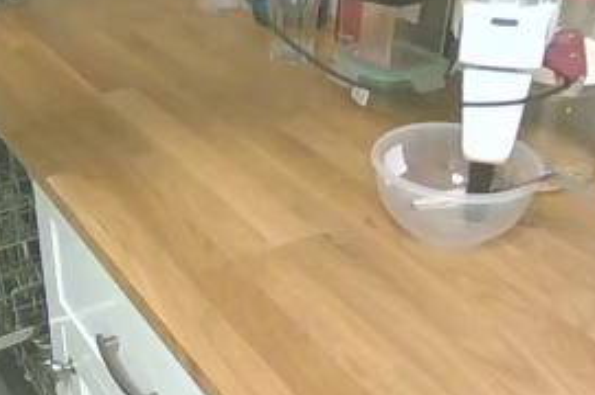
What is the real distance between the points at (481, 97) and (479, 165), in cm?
10.1
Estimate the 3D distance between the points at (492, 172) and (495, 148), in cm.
7.7
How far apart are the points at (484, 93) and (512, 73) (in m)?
0.03
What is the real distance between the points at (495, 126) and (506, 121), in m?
0.009
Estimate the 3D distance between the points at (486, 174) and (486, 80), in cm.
11.8
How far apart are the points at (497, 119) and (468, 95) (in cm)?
2.9
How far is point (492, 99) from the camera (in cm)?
66.8
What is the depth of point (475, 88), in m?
0.67
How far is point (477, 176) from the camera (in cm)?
76.2
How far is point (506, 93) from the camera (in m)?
0.66
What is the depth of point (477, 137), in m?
0.68
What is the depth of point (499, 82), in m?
0.67
